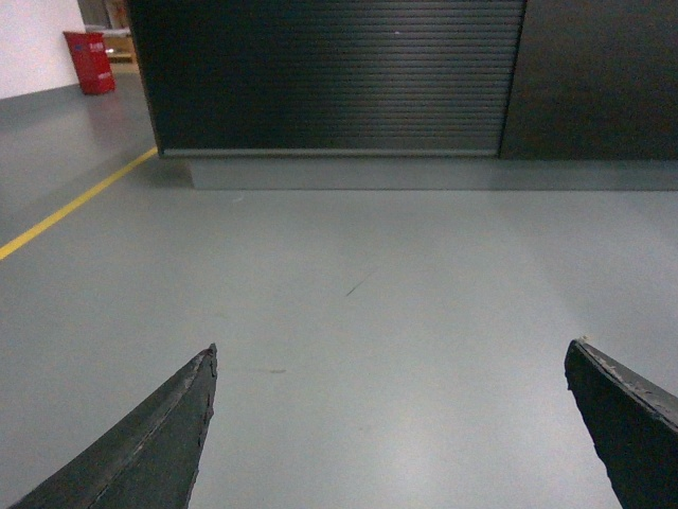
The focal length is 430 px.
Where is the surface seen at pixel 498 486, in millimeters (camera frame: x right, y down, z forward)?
(243, 359, 680)

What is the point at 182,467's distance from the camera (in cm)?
8.6

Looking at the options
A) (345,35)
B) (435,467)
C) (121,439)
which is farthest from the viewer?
(345,35)

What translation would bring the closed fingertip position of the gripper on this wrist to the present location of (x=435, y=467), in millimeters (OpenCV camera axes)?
(139, 320, 610)

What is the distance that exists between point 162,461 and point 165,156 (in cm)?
177.8

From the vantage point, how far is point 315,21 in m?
1.423

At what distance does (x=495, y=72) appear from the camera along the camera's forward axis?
1.481 m

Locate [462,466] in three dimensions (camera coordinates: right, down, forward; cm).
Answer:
(19.3, 34.2, 71.2)

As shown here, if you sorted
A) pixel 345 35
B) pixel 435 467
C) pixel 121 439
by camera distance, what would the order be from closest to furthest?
pixel 121 439
pixel 435 467
pixel 345 35

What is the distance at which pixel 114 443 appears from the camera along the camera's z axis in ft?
0.237

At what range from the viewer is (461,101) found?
1.529m

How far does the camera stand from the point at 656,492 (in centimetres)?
7.2

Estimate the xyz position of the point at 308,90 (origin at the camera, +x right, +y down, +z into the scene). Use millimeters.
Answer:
(-139, -621, 1529)

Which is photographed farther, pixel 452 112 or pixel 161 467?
pixel 452 112

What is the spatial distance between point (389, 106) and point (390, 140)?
4.80 inches

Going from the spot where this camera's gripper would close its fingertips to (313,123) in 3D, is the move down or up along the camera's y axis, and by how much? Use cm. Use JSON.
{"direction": "up", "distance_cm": 54.2}

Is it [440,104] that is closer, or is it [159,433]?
[159,433]

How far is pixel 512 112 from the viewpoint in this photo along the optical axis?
5.051ft

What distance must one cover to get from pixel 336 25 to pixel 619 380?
157.8 centimetres

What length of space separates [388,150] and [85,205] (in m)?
1.208

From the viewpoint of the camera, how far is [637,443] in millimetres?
74

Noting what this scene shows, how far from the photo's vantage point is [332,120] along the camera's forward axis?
1575 mm

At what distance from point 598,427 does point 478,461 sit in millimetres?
724

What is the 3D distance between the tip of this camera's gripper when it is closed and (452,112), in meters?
1.601

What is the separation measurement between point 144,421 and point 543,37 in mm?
1703

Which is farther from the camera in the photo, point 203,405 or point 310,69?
point 310,69

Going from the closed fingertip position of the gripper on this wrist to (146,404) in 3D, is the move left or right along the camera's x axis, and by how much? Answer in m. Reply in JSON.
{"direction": "left", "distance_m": 0.048}
